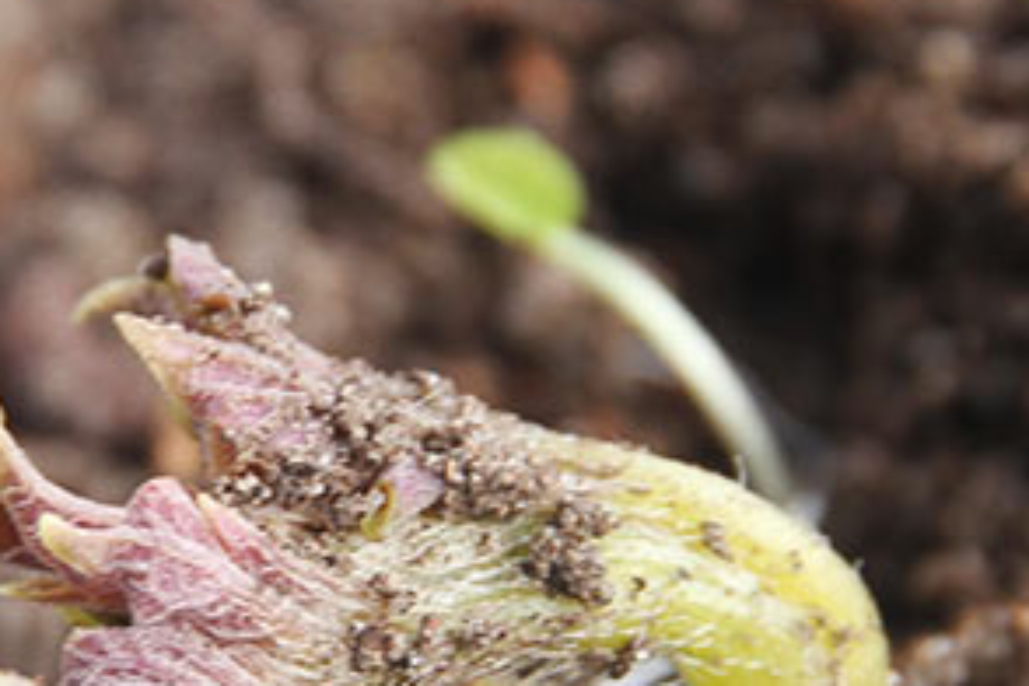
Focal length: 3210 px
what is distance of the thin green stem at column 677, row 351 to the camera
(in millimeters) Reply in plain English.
The thin green stem at column 677, row 351 has a depth from the camera of 126 mm.
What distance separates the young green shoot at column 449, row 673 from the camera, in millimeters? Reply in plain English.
In camera coordinates, the young green shoot at column 449, row 673 has a depth of 94 mm.
